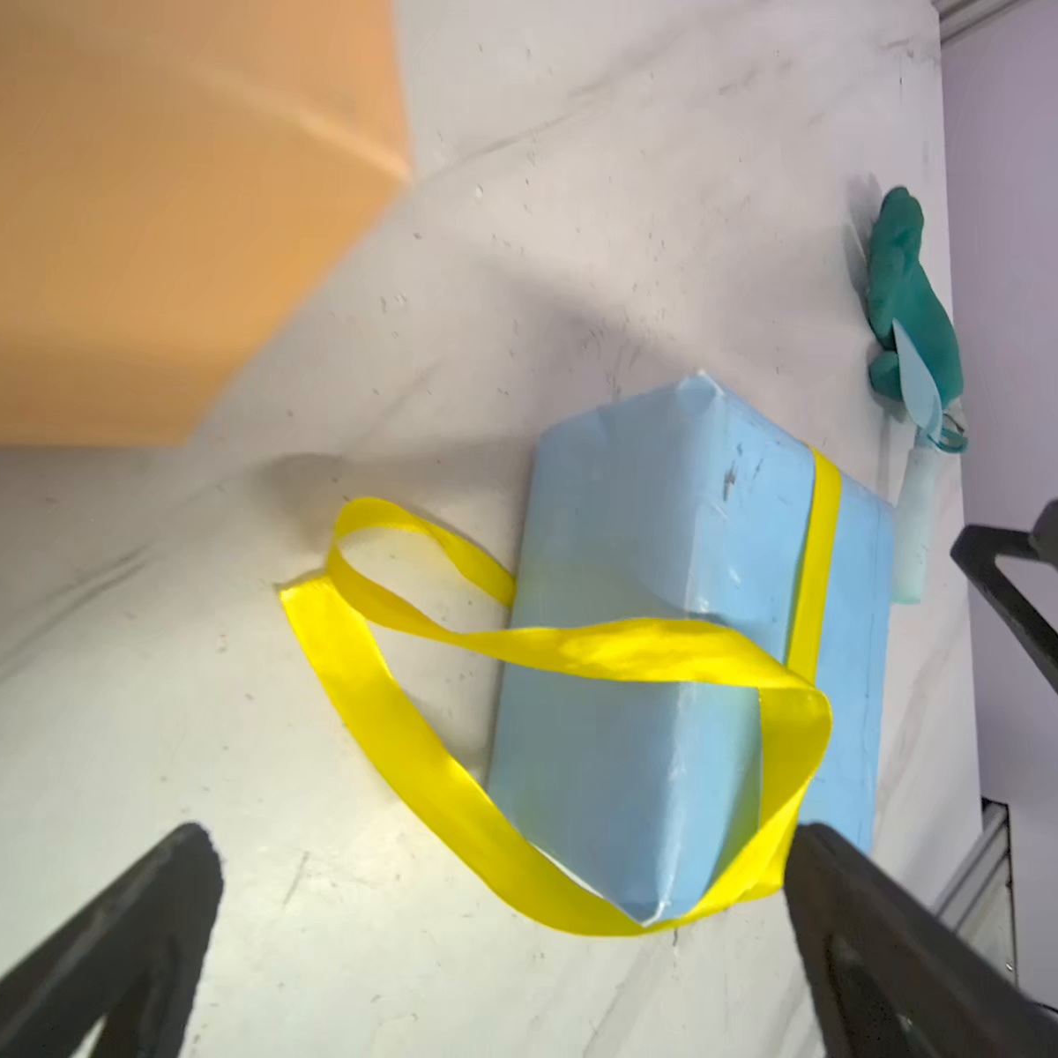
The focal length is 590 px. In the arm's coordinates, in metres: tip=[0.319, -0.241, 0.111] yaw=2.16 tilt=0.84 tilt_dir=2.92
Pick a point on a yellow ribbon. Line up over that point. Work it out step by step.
Yellow ribbon: pixel (645, 651)
Spot straight below the gripper: (298, 730)
Offset right in the image ≈ 0.059 m
Offset up in the image ≈ 0.023 m
Image right, in the arm's axes = (cos(yaw), sin(yaw)) = (cos(2.16), sin(2.16)) = (-0.556, 0.831)
Image up, in the arm's axes = (-sin(yaw), cos(yaw)) = (-0.831, -0.556)
Move = offset right × image right + offset up × image up = 0.059 × (-0.556, 0.831) + 0.023 × (-0.831, -0.556) = (-0.052, 0.036) m
Target = tip + move = (0.319, -0.241) + (-0.052, 0.036) = (0.267, -0.205) m
Distance to move = √((-0.052)² + 0.036²) = 0.063 m
Lined up before the move (within 0.02 m)? 0.063 ≥ 0.02, so no
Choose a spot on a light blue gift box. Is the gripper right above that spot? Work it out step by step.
Light blue gift box: pixel (669, 504)
Spot straight below the gripper: (298, 730)
Offset right in the image ≈ 0.073 m
Offset up in the image ≈ 0.059 m
Image right, in the arm's axes = (cos(yaw), sin(yaw)) = (cos(2.16), sin(2.16)) = (-0.556, 0.831)
Image up, in the arm's axes = (-sin(yaw), cos(yaw)) = (-0.831, -0.556)
Move = offset right × image right + offset up × image up = 0.073 × (-0.556, 0.831) + 0.059 × (-0.831, -0.556) = (-0.090, 0.028) m
Target = tip + move = (0.319, -0.241) + (-0.090, 0.028) = (0.229, -0.213) m
Distance to move = √((-0.090)² + 0.028²) = 0.094 m
Lined up (within 0.02 m)? 0.094 ≥ 0.02, so no
